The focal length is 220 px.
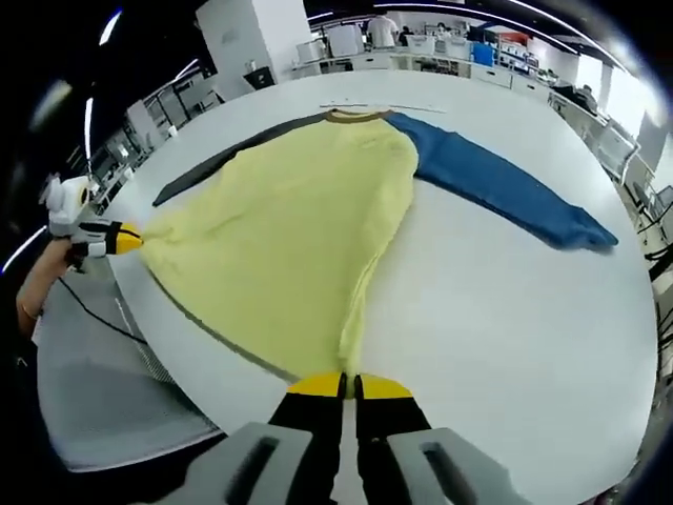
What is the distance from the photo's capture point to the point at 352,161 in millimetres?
252

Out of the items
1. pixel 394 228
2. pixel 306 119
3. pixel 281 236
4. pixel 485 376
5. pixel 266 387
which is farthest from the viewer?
pixel 306 119

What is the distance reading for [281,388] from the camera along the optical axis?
5.42 inches

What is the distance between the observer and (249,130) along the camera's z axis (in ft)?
1.435

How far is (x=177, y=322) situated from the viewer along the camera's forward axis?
0.183 m

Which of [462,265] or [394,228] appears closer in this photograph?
[462,265]

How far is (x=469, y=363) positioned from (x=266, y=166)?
0.341m

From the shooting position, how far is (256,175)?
0.927ft

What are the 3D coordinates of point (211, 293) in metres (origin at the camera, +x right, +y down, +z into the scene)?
(-0.136, 0.023, 0.191)

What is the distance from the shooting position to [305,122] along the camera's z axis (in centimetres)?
36.7

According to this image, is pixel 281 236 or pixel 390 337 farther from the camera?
pixel 281 236

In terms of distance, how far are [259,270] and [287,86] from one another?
1023mm

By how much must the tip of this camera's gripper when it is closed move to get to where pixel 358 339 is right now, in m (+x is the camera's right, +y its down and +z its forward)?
(-0.005, -0.010, 0.012)

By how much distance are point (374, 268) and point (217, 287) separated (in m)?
0.154

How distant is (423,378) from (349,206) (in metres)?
0.165

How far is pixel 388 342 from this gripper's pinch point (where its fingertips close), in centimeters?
2.4

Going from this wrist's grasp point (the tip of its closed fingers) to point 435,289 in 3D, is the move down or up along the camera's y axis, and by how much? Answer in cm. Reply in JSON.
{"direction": "up", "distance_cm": 4.0}

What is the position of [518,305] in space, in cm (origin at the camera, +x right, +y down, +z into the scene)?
(13.5, 2.8, 13.5)

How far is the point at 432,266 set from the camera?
6.60 inches

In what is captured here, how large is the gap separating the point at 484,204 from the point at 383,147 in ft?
0.484

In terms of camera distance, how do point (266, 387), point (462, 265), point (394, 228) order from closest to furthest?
1. point (266, 387)
2. point (462, 265)
3. point (394, 228)

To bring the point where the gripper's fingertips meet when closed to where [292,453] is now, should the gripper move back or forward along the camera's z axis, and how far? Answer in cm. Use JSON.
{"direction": "back", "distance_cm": 8.3}

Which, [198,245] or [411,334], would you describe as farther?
[198,245]

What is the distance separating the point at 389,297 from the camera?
161mm

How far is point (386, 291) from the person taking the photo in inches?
6.42

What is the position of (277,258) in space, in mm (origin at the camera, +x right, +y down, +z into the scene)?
(-65, -10, 195)

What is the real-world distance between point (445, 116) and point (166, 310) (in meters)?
0.539
